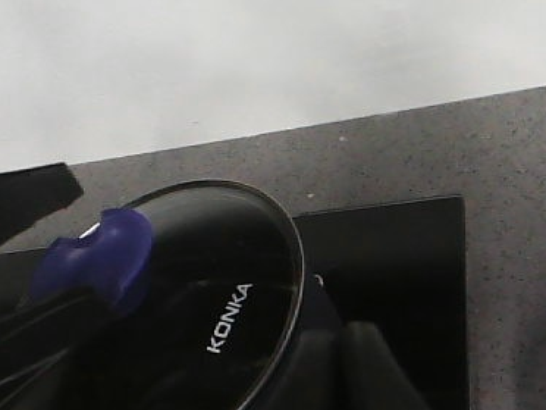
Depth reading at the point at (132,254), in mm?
355 millimetres
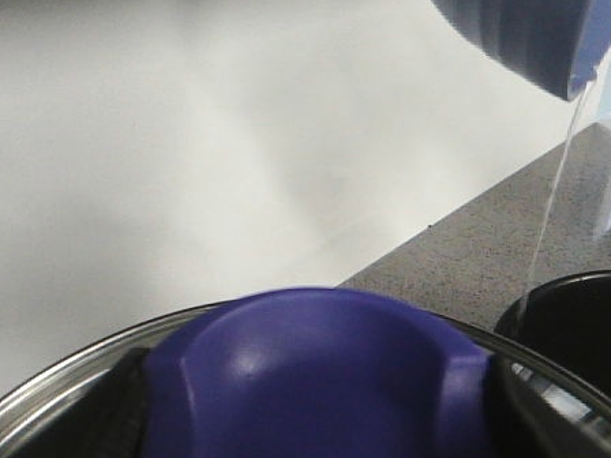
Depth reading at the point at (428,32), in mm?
489 millimetres
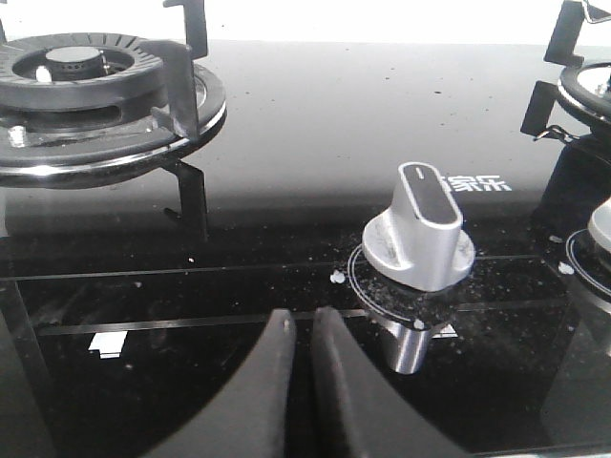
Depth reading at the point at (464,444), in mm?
133 millimetres
